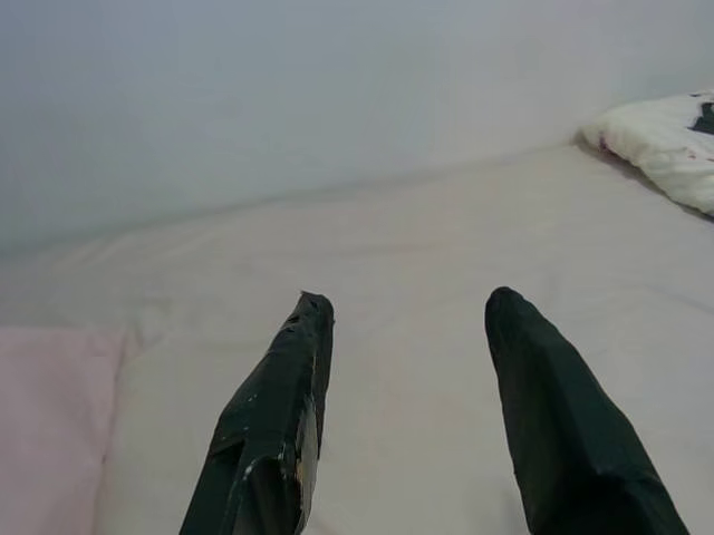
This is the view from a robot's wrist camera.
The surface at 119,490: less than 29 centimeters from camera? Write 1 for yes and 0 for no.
0

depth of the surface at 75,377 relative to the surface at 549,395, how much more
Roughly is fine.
Around 42 centimeters

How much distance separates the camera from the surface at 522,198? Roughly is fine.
Around 84 centimeters

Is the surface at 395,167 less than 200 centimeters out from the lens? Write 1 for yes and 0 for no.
1

